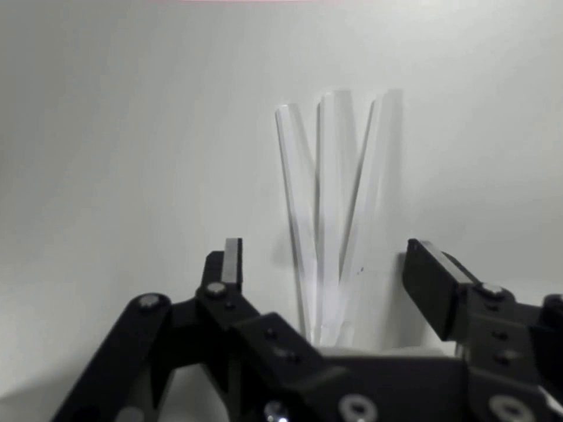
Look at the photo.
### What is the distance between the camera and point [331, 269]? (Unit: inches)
6.9 inches

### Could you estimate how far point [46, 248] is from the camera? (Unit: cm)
18.7 centimetres

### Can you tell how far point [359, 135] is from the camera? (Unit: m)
0.176 metres

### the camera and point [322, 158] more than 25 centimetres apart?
no

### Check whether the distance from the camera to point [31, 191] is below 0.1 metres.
no

